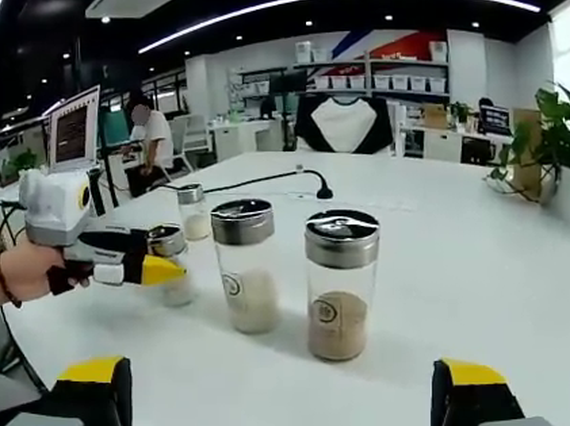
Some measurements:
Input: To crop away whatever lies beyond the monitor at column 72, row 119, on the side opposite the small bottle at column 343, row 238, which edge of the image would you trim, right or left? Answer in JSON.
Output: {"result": "left"}
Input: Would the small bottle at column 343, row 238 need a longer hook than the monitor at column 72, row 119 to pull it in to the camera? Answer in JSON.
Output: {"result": "no"}
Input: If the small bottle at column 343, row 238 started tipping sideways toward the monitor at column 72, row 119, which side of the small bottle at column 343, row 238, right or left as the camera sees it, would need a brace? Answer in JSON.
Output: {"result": "left"}
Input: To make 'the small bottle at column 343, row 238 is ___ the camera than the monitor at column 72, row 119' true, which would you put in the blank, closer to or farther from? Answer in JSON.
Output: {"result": "closer to"}
